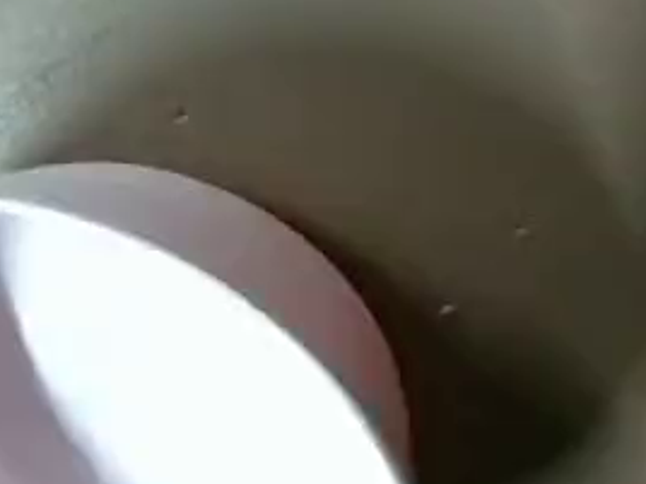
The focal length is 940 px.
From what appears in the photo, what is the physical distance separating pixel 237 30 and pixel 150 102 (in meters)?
0.021

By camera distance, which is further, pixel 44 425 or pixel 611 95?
pixel 44 425

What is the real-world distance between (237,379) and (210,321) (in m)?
0.012

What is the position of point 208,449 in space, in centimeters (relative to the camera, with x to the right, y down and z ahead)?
(-2.1, 3.9, 18.0)

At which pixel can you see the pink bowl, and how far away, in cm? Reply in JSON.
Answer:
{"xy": [42, 432], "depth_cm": 18.6}

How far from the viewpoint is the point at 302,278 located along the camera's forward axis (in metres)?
0.144

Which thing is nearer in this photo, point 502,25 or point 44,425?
point 502,25

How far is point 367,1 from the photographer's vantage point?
148 mm

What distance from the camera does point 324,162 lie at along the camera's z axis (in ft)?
0.531

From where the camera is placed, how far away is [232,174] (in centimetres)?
16.8

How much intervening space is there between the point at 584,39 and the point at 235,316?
7.6 centimetres

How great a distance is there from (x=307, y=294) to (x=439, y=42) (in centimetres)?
4.5

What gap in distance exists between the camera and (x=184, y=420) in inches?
7.04

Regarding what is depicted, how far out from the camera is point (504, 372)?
0.169 metres

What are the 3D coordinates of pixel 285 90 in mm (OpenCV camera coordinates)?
(-5, -25, 158)

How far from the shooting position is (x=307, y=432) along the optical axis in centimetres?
17.3

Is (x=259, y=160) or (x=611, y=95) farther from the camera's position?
(x=259, y=160)

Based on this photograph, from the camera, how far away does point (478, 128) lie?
0.497 feet
